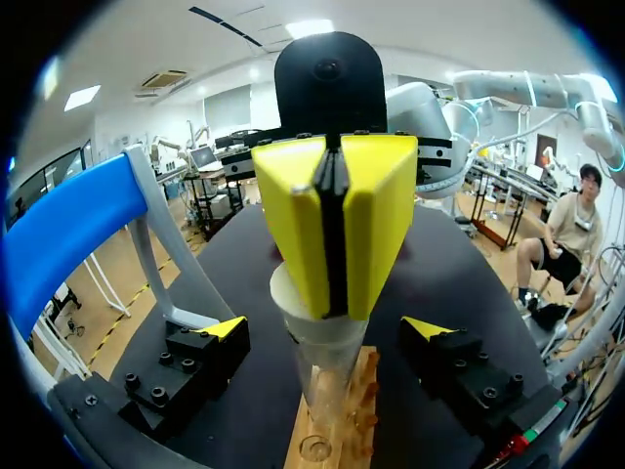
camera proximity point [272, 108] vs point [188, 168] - point [188, 168]
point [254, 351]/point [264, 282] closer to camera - point [254, 351]
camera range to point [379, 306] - 304 millimetres
